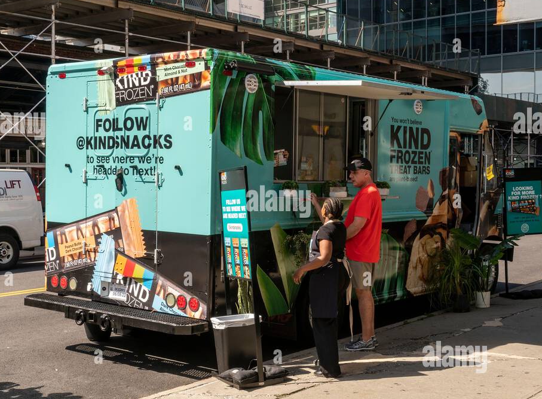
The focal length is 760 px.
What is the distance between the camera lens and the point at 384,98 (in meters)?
9.25

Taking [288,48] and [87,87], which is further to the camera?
[288,48]

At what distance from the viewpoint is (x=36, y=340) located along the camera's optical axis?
899cm

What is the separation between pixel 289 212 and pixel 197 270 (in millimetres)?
1320

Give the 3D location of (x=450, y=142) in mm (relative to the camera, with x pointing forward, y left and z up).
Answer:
(10923, -2580, 824)

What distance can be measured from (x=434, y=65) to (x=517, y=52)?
1942cm

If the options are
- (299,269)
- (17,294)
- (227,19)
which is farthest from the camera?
(227,19)

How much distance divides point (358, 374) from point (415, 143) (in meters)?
3.86

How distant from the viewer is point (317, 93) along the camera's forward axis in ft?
27.9

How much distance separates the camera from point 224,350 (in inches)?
274

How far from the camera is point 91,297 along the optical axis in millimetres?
8288

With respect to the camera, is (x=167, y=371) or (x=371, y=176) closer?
(x=167, y=371)

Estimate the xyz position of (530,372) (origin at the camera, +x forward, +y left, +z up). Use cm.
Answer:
(720, -249, -166)

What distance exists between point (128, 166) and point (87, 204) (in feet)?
2.46

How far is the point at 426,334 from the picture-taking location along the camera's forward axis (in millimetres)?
9073

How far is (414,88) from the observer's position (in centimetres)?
896

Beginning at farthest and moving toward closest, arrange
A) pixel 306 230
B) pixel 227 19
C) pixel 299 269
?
pixel 227 19
pixel 306 230
pixel 299 269

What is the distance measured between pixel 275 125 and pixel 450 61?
3826 cm

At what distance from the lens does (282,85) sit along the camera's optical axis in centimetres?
799

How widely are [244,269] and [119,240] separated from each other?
70.9 inches

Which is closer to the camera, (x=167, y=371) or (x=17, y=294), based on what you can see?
(x=167, y=371)

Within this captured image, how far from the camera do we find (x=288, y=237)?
26.5 feet

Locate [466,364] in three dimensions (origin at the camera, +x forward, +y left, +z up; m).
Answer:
(7.58, -1.97, -1.66)
